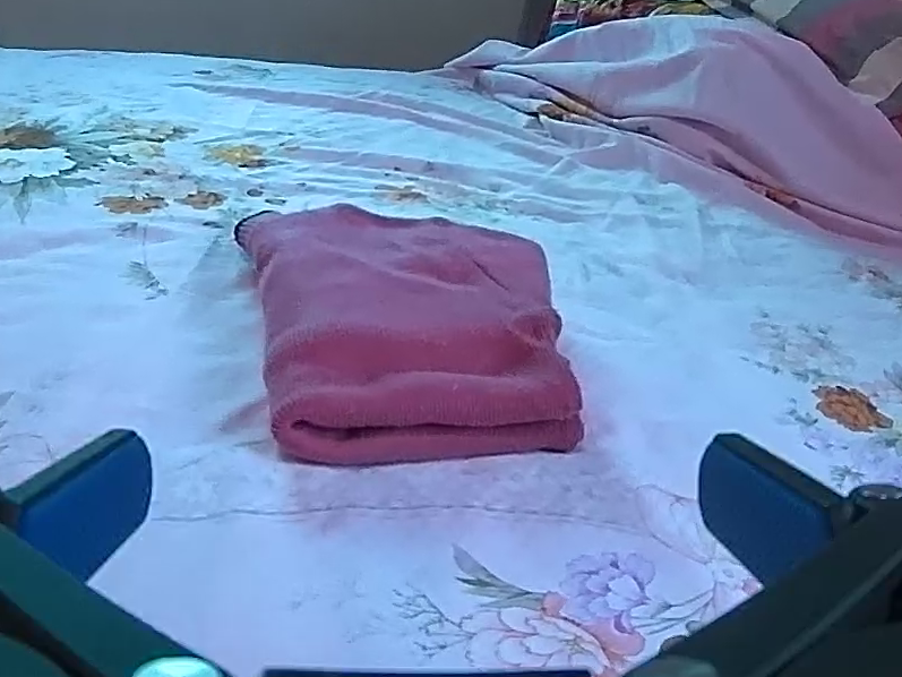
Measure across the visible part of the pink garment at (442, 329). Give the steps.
Real size ≈ 17.3 cm
Opposite edges: (265, 342), (560, 321)
Size in pixels = √((560 - 265)² + (342 - 321)²) = 296 px
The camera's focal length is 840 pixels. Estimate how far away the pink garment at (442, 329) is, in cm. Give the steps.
Depth = focal length × real size / size in pixels = 840 × 17.3 / 296 = 49.1 cm
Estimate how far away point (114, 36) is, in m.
2.026
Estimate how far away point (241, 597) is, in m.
0.323
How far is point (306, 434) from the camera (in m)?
0.422
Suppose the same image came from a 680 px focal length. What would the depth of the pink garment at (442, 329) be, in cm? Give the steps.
Depth = focal length × real size / size in pixels = 680 × 17.3 / 296 = 39.7 cm
